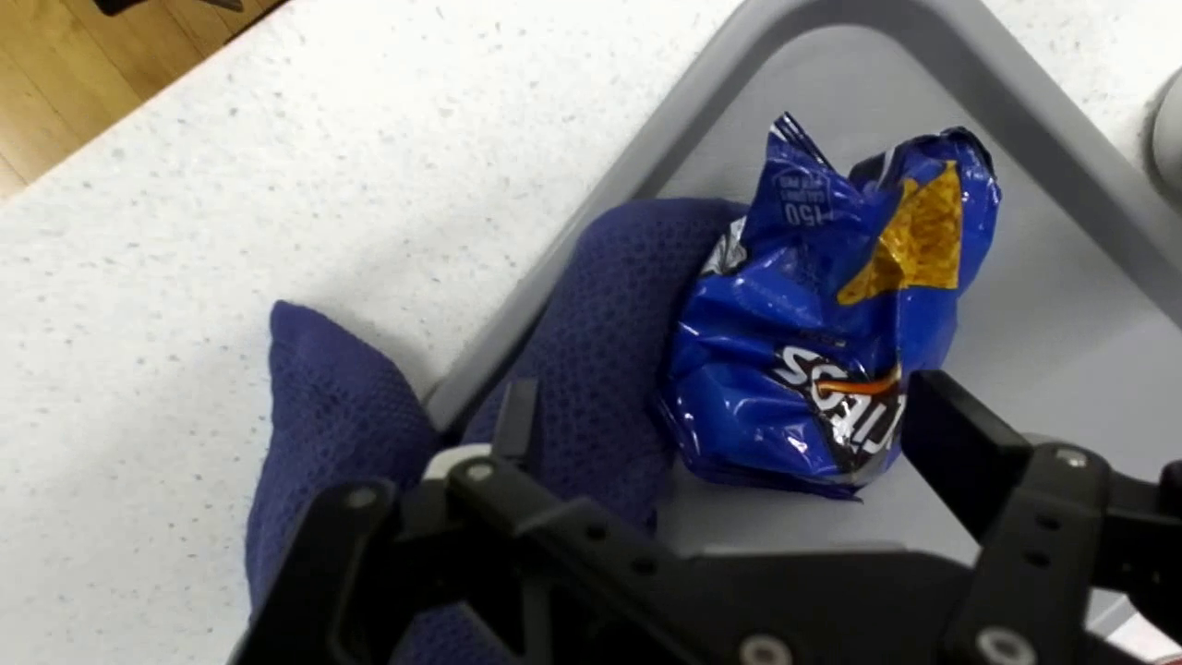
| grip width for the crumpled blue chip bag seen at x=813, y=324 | 3.3 inches |
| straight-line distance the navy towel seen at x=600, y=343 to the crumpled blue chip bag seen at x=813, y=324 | 2.5 inches |
